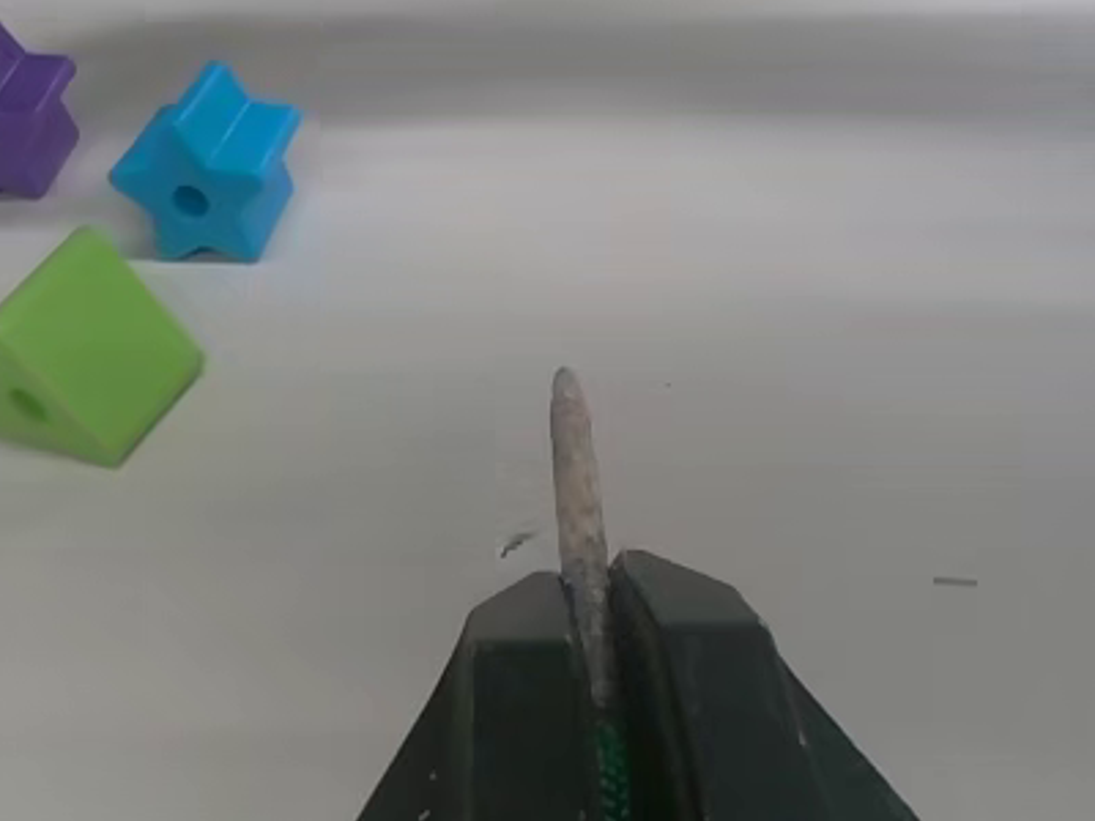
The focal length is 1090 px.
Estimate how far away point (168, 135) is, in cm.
21.2
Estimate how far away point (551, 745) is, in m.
0.07
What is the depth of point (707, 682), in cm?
7.3
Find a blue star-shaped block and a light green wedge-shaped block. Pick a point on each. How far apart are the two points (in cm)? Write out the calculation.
Blue star-shaped block: at (201, 160), depth ~ 21.2 cm
Light green wedge-shaped block: at (80, 346), depth ~ 18.5 cm
Gap in the image plane ~ 4.3 cm
Depth gap = 21.2 - 18.5 = 2.7 cm
Straight-line distance = sqrt(gap in the image plane**2 + depth gap**2) = sqrt(4.3**2 + 2.7**2) = 5.1 cm
